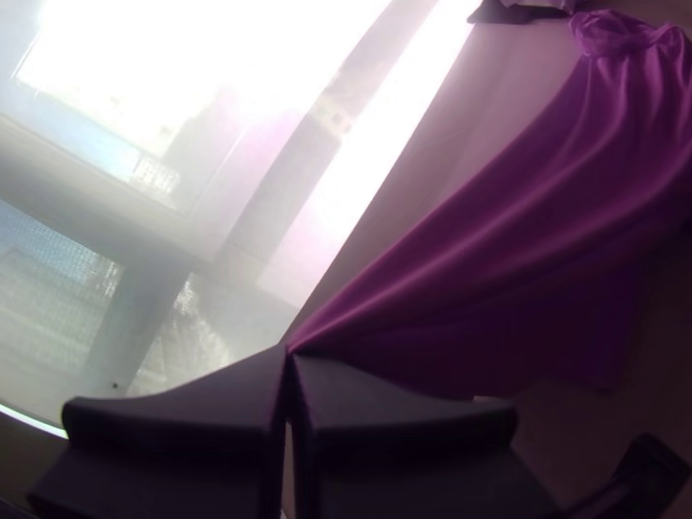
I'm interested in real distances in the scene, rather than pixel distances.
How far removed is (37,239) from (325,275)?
20.01 inches

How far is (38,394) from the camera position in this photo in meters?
0.434

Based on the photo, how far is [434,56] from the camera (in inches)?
23.61

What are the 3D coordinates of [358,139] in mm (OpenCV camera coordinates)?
(31, -235, 627)

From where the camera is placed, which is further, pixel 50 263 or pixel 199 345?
pixel 199 345

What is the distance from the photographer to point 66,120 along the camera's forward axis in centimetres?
35.2

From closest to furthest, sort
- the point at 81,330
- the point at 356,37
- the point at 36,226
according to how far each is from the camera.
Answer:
the point at 36,226
the point at 81,330
the point at 356,37

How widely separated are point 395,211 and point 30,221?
1.983ft

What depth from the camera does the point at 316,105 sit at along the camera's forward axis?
56.4 centimetres

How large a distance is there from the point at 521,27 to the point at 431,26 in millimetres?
254

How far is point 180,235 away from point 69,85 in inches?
13.32

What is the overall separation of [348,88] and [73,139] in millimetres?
504

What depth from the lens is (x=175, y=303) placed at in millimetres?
547

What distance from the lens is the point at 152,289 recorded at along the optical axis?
51.8cm

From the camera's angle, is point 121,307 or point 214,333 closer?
point 121,307

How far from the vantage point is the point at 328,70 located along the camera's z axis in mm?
553

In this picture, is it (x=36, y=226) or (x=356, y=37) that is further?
(x=356, y=37)

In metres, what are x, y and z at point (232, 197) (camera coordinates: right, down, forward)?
(-0.195, -0.109, 0.544)

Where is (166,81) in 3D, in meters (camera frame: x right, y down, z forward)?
(-0.276, -0.295, 0.422)

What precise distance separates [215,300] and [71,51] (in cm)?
53.5

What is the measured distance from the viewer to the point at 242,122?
1.677ft

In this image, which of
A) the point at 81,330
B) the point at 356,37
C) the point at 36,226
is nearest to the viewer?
the point at 36,226

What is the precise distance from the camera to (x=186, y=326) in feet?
1.874
